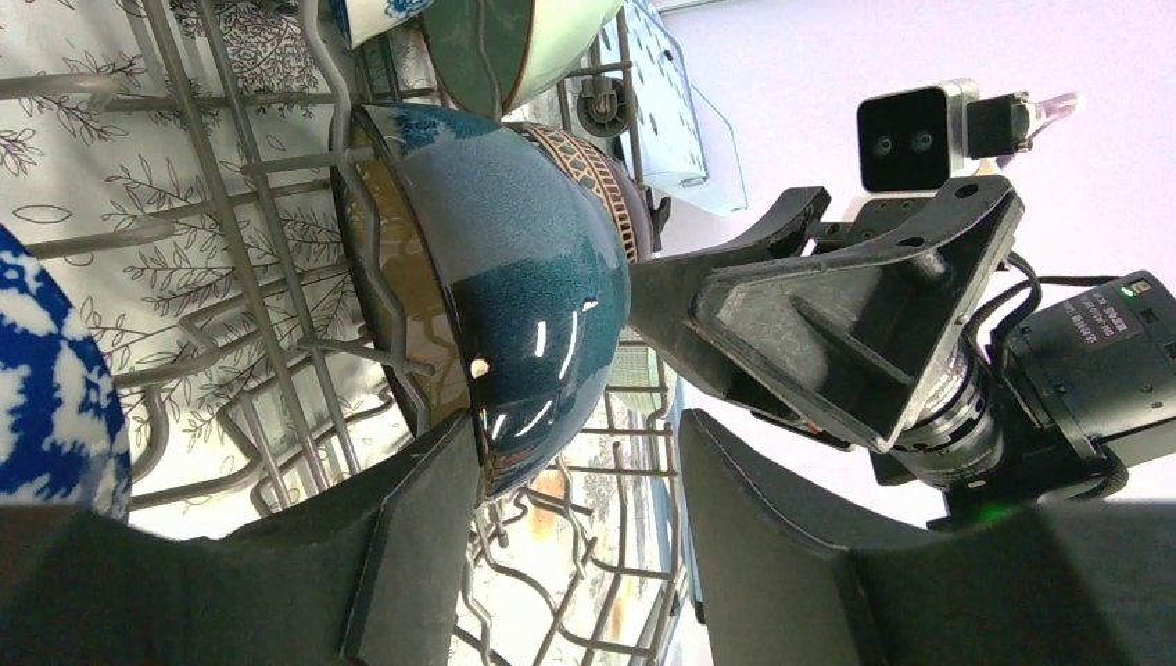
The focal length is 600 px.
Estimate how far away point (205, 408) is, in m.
0.177
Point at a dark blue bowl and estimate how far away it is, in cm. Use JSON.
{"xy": [504, 267], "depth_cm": 13.7}
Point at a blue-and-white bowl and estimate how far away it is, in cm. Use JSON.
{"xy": [63, 433], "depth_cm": 7.2}
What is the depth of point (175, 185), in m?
0.169
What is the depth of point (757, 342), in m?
0.171
